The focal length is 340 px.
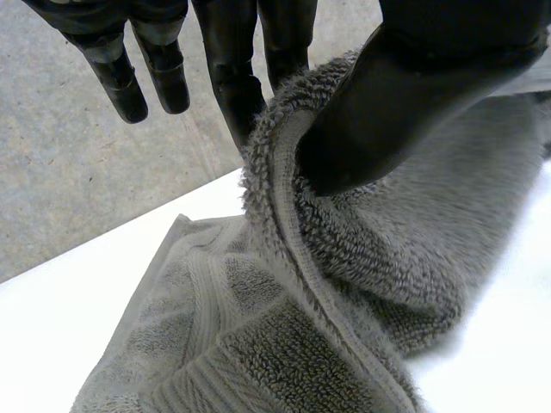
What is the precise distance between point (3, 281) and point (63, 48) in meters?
0.406

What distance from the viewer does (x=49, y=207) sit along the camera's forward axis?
58.3 centimetres

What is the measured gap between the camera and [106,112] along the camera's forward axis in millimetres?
600

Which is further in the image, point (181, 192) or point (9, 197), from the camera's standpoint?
point (181, 192)

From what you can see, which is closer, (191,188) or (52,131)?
(52,131)

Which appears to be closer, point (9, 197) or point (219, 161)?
point (9, 197)

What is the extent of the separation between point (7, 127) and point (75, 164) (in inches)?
4.27

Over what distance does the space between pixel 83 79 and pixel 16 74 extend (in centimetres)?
9.2

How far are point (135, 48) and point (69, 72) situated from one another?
0.392 ft

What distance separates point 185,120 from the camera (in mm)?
667

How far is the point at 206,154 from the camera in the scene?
69.7 centimetres

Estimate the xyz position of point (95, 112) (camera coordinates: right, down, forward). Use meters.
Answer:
(-0.319, -0.172, 0.593)

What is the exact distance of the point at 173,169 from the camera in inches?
26.43

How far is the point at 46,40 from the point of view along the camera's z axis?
544mm

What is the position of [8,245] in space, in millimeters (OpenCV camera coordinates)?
(-452, 61, 564)

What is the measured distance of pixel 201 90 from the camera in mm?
672

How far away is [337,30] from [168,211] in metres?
0.576

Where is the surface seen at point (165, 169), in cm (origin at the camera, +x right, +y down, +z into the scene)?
(-21.8, -7.8, 66.4)

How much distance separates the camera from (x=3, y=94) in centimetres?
53.1

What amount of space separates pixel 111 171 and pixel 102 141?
0.055m

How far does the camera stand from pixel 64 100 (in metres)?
0.569
